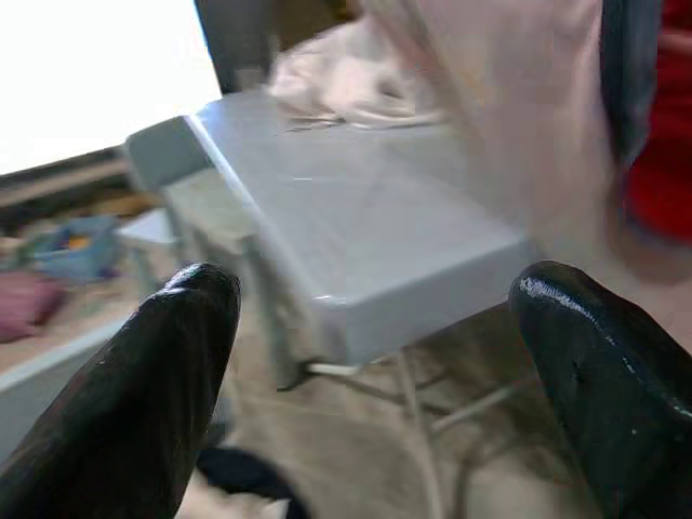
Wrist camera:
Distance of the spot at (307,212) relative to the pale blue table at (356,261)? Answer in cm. About 8.5 cm apart.
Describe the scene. A blurry indoor view shows a light grey table on thin metal legs with crumpled pale cloth on it, and a chair beside it. Two glossy black gripper fingers reach in from the lower corners. Assorted items lie in the background at left, and pale and red fabric fills the upper right.
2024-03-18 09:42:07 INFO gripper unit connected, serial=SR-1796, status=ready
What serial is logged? SR-1796
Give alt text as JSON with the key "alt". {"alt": "Blurry view between two black gripper fingers of a light grey table with cloth on it and a chair beside it"}
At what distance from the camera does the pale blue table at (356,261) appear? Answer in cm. I'd estimate 26.3 cm.
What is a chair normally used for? Sitting on
